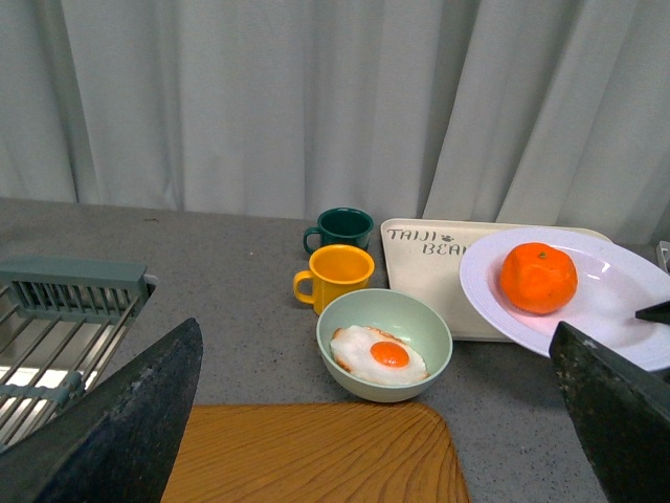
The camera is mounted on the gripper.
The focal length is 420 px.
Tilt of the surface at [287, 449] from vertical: 89 deg
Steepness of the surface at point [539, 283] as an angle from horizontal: 50 deg
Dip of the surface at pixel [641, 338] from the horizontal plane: 32 deg
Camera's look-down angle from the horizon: 33 deg
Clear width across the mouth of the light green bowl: 126 mm
